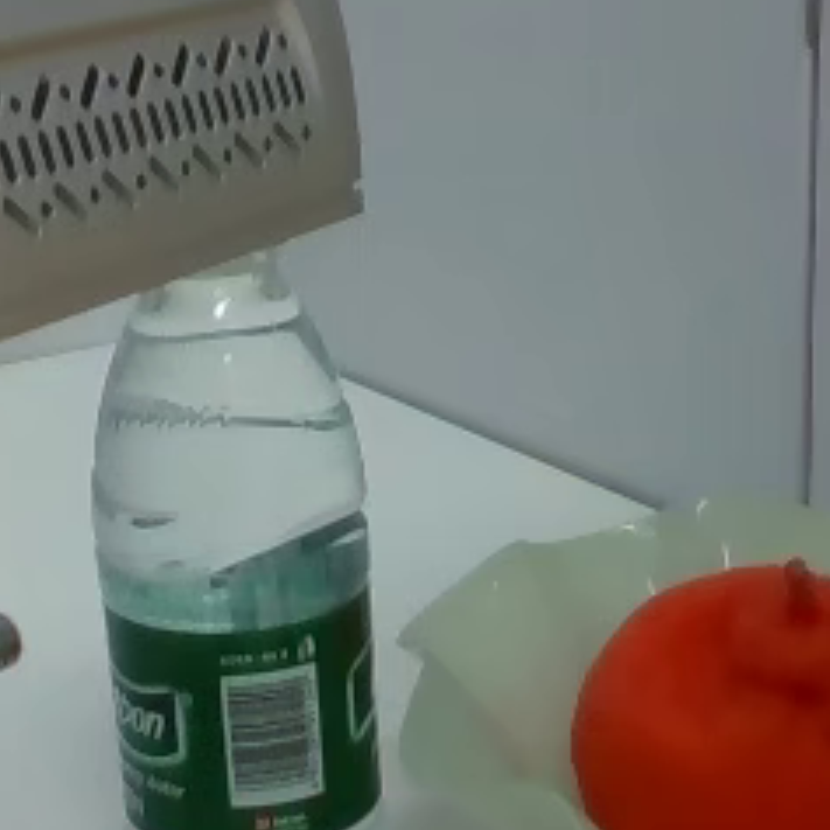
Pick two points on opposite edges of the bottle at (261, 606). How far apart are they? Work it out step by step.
Actual size ≈ 5.8 cm
Opposite edges: (105, 621), (370, 597)
Apparent size = sqrt((370 - 105)^2 + (621 - 597)^2) = 266 px
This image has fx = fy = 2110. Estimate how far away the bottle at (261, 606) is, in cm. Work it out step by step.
Distance = focal length * actual size / apparent size = 2110 * 5.8 / 266 = 46.0 cm
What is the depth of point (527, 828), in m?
0.437
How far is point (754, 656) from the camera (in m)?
0.474
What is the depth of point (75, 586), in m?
0.706
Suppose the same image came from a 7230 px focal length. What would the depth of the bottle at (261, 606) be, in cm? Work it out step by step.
Distance = focal length * actual size / apparent size = 7230 * 5.8 / 266 = 157.6 cm
